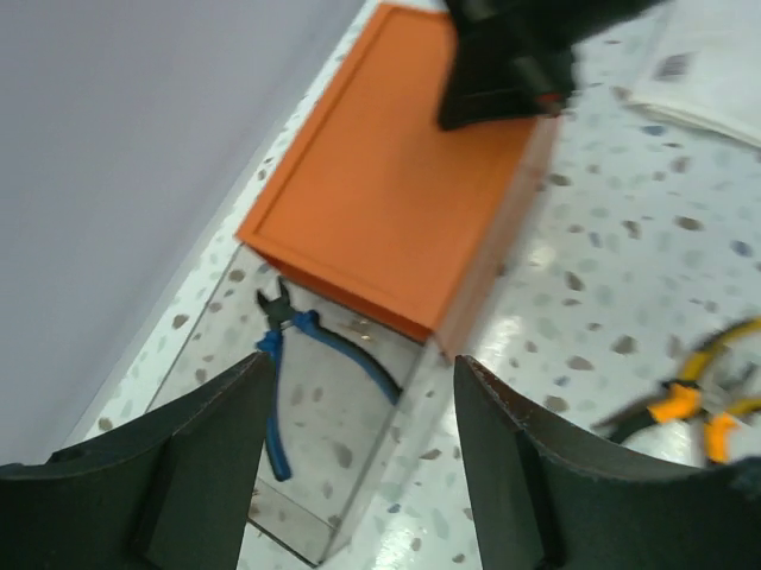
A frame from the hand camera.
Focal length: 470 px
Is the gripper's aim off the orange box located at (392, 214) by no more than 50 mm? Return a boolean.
False
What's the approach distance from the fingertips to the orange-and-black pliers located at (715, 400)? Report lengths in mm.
85 mm.
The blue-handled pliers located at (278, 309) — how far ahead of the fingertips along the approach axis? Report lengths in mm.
150 mm.
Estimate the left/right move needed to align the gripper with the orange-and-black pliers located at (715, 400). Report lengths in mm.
256 mm to the right.
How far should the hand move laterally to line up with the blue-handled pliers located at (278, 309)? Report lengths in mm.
76 mm to the left.
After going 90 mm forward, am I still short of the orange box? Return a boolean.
True
